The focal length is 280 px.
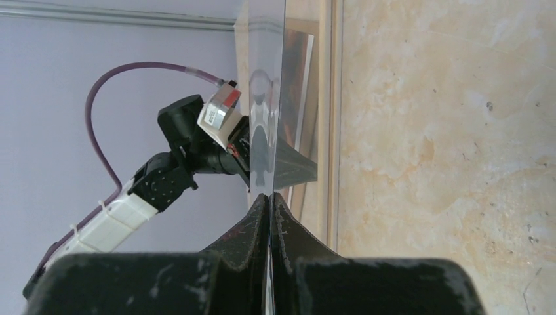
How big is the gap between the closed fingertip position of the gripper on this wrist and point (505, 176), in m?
0.15

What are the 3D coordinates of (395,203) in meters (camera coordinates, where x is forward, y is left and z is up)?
(0.266, -0.110, -0.042)

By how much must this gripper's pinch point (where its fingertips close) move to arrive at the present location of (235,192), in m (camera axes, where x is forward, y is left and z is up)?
(0.756, 0.132, -0.085)

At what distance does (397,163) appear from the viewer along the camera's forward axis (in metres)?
0.26

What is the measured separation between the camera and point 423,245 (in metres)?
0.24

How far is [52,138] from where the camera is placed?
0.75 metres

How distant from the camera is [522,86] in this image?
161 millimetres

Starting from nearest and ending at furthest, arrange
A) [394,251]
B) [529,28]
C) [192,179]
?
[529,28], [394,251], [192,179]

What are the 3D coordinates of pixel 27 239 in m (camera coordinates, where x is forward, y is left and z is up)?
(0.729, 0.652, -0.209)

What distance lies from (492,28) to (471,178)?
9.6 centimetres

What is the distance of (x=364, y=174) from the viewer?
30.7 centimetres

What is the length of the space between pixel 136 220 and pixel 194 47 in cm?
64.2

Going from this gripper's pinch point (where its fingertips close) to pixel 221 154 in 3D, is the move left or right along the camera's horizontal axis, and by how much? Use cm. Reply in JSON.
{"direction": "left", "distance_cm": 7.5}

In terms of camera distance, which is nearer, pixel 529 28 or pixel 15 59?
pixel 529 28

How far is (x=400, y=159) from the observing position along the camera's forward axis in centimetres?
25.6

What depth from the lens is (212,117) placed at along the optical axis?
333mm

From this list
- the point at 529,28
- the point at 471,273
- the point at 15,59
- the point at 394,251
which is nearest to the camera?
the point at 529,28

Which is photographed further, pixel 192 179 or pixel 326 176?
pixel 192 179

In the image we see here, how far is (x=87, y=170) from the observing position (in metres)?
0.78

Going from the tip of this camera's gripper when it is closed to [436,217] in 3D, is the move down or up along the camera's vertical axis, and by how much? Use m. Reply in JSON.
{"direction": "down", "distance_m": 0.026}

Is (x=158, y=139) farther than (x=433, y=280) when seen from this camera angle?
Yes

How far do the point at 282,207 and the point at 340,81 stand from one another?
25.6 cm

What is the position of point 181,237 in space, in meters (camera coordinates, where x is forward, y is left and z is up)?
(0.853, 0.293, -0.235)

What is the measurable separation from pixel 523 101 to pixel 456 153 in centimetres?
5.2

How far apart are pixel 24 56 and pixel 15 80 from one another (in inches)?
2.64

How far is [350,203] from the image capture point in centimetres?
33.8

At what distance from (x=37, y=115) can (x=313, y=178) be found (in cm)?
78.6
